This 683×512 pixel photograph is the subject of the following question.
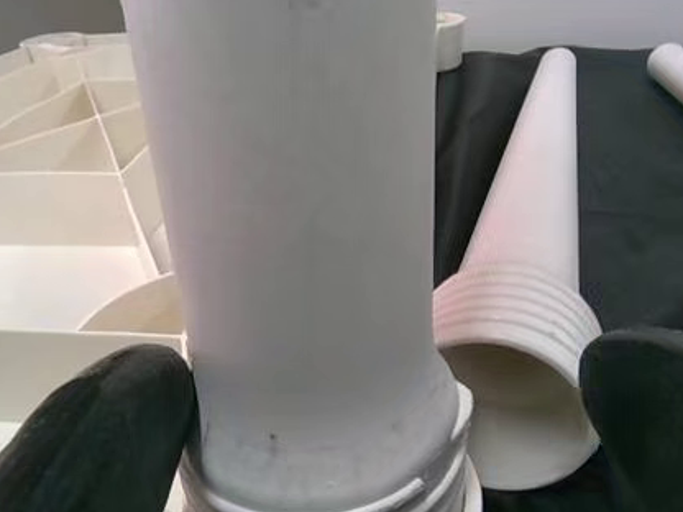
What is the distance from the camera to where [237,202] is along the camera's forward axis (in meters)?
0.078

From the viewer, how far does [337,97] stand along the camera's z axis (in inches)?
2.88

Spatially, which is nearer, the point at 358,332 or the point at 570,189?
the point at 358,332

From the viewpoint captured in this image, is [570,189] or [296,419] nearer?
[296,419]

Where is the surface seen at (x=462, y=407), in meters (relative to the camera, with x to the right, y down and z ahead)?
(0.020, 0.026, 0.111)

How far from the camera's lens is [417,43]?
0.262 feet

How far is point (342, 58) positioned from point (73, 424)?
1.89 inches

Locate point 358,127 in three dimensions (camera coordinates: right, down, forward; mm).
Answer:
(2, -14, 75)

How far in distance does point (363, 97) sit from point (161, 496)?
0.178 ft

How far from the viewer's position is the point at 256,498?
91 mm

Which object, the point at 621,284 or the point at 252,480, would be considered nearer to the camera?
the point at 252,480

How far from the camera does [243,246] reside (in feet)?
0.263

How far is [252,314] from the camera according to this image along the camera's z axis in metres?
0.085

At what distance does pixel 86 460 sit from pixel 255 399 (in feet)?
0.093

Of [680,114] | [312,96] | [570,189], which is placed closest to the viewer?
[312,96]

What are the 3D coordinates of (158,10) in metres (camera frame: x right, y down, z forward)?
(-0.020, -0.026, 0.073)

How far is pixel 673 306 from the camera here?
0.798ft

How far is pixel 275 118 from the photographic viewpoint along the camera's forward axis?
0.238ft

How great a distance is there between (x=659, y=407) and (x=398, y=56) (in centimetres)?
5.2

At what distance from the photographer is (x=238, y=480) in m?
0.092

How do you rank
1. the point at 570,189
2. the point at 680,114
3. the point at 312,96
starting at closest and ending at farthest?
1. the point at 312,96
2. the point at 570,189
3. the point at 680,114
